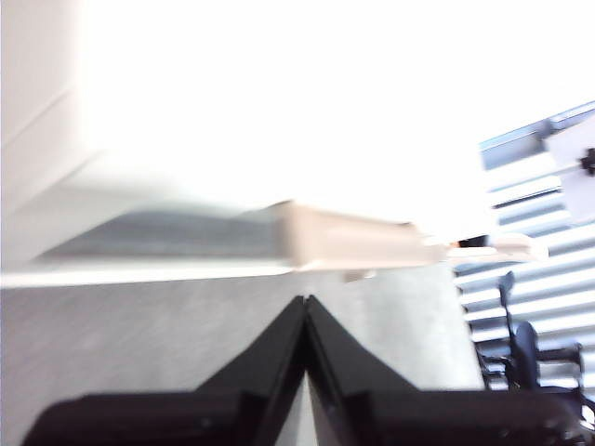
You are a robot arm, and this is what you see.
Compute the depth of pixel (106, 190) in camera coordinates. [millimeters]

123 millimeters

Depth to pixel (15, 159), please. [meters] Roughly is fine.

0.11 meters

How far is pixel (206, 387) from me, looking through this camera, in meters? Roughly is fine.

0.08 meters

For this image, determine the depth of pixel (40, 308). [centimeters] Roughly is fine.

26 centimeters

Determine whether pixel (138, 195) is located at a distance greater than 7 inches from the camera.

no

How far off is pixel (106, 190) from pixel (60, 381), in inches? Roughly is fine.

8 inches

